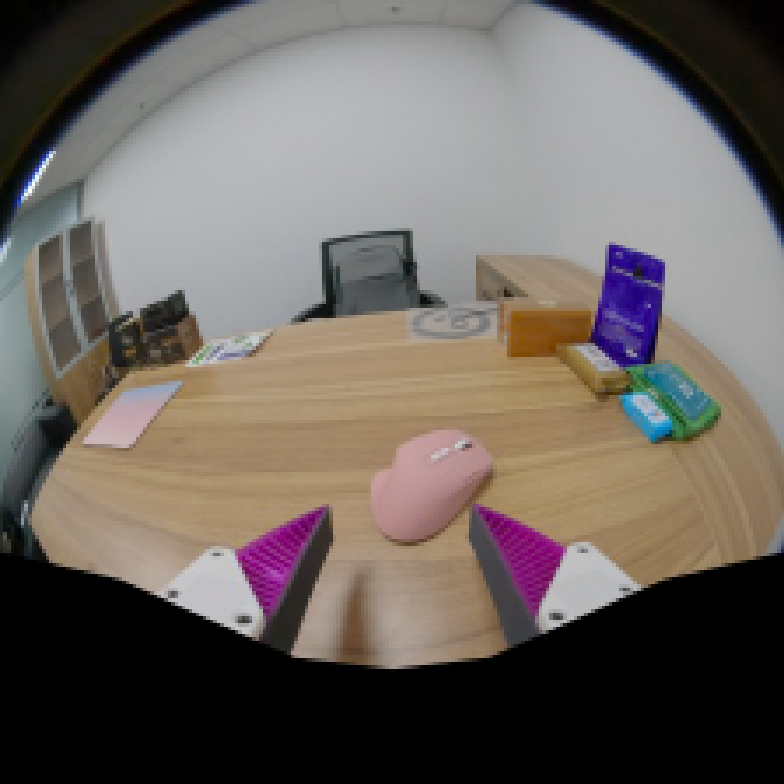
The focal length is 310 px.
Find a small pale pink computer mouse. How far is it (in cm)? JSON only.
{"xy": [432, 481], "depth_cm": 23.1}
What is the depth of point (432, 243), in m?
1.590
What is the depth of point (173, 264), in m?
1.602
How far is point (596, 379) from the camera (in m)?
0.325
